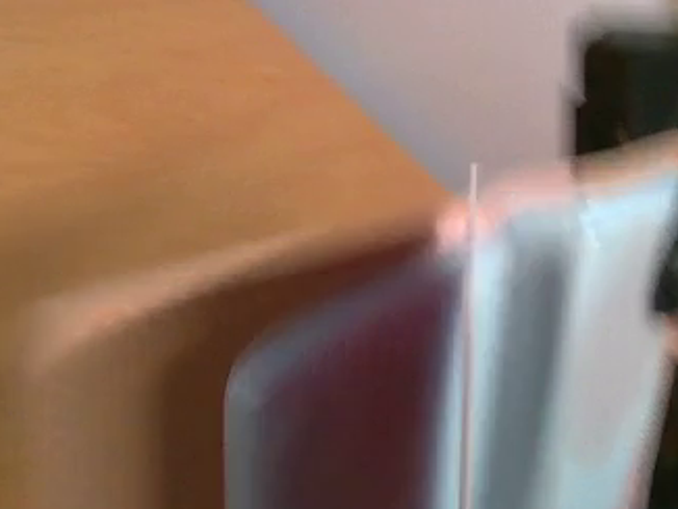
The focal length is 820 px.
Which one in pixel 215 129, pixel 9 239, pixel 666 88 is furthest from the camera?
pixel 215 129

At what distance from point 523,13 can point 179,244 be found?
390 mm

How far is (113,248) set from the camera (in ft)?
1.388

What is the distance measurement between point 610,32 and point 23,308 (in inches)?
10.43

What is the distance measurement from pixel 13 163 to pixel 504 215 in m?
0.349

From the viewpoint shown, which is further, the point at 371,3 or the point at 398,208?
the point at 371,3

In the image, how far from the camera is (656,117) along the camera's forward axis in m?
0.196

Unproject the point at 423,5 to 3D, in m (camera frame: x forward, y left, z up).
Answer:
(0.716, -0.075, 0.216)

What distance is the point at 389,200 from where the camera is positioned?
2.131 feet

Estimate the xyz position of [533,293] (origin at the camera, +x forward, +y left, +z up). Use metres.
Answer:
(0.134, -0.033, -0.007)

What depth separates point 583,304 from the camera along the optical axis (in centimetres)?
13.7

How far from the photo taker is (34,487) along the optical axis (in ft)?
1.014

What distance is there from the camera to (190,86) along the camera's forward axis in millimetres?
579

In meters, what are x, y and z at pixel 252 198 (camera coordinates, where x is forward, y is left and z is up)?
(0.530, 0.053, 0.035)

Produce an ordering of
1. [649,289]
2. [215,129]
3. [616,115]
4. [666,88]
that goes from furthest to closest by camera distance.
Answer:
[215,129] → [616,115] → [666,88] → [649,289]

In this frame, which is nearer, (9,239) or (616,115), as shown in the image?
(616,115)

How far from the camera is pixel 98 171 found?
45.8 cm

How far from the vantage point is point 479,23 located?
70.4 centimetres

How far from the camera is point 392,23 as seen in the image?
0.730m

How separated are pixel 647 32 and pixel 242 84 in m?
0.443

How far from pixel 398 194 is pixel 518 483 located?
1.750ft

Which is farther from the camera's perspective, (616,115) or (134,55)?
(134,55)

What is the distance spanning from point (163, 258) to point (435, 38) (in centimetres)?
38.3
